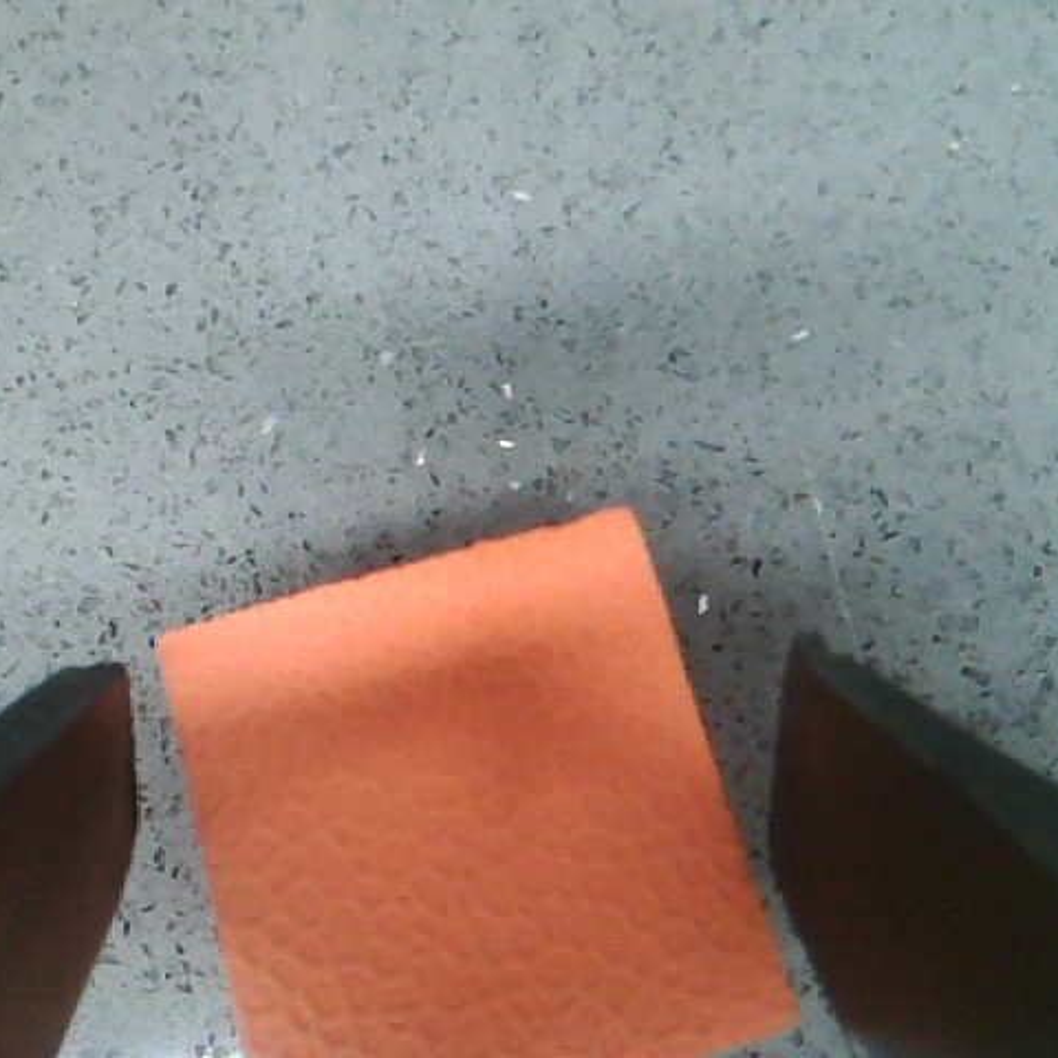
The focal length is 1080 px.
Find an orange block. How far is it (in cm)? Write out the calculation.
Position in the image: (470, 832)
Endpoints: (214, 897), (716, 767)
Size in pixels = √((716 − 214)² + (897 − 767)²) = 519 px
True size ≈ 5.8 cm
Distance = focal length × true size ÷ size in pixels = 1080 × 5.8 ÷ 519 = 12.1 cm
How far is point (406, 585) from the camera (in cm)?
12.8
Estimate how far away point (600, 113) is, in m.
0.211
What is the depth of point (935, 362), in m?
0.198
